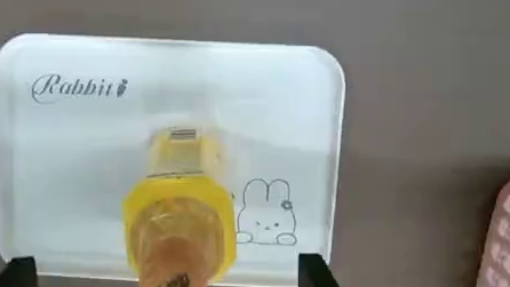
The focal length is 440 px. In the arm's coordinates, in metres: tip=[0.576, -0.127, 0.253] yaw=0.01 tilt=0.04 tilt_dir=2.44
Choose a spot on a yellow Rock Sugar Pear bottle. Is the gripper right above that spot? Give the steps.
Yellow Rock Sugar Pear bottle: at (174, 221)
Spot straight below the gripper: (182, 199)
Gap right in the picture: about -0.003 m
Gap up in the picture: about -0.008 m
Picture right, in the arm's axes = (cos(yaw), sin(yaw)) = (cos(0.01), sin(0.01)) = (1.000, 0.010)
Picture up, in the arm's axes = (-sin(yaw), cos(yaw)) = (-0.010, 1.000)
Move = gap right * picture right + gap up * picture up = -0.003 * (1.000, 0.010) + (-0.008) * (-0.010, 1.000) = (-0.003, -0.008) m
Target = tip + move = (0.576, -0.127) + (-0.003, -0.008) = (0.573, -0.135) m
Distance to move = sqrt((-0.003)^2 + (-0.008)^2) = 0.009 m
Lined up (within 0.02 m)? 0.009 < 0.02, so yes
